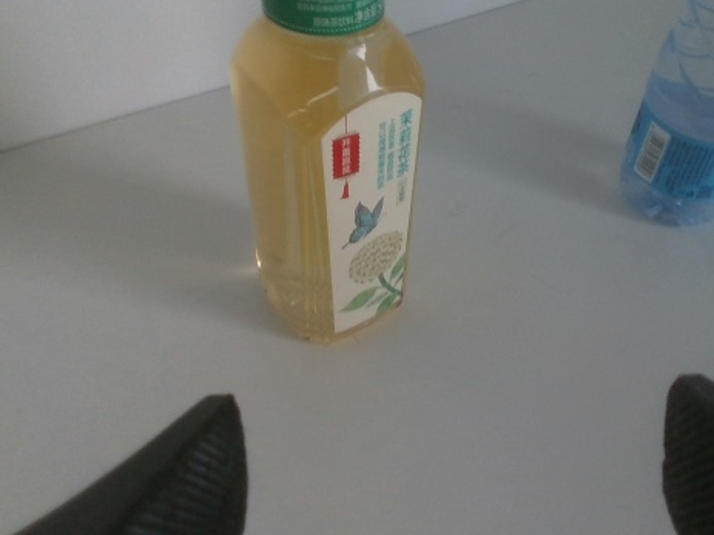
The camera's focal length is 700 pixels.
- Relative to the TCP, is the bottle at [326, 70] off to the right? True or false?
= false
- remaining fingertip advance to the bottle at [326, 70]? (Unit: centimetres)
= 13
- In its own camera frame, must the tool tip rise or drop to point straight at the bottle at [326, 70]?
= up
